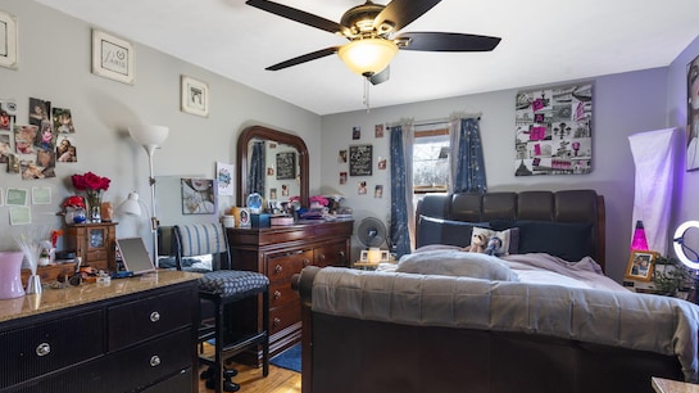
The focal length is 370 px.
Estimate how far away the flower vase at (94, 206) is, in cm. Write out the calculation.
Opposite edges: (93, 190), (93, 222)
Actual span ≈ 19.4 cm
Span in pixels = 222 − 190 = 32 px
Depth = focal length × actual span ÷ span in pixels = 370 × 19.4 ÷ 32 = 224.3 cm
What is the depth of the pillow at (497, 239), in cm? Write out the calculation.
Opposite edges: (471, 240), (518, 242)
Actual span ≈ 40.8 cm
Span in pixels = √((518 − 471)² + (242 − 240)²) = 47 px
Depth = focal length × actual span ÷ span in pixels = 370 × 40.8 ÷ 47 = 321.2 cm
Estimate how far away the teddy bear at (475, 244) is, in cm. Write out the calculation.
Opposite edges: (463, 249), (485, 248)
Actual span ≈ 18.9 cm
Span in pixels = √((485 − 463)² + (249 − 248)²) = 22 px
Depth = focal length × actual span ÷ span in pixels = 370 × 18.9 ÷ 22 = 317.9 cm
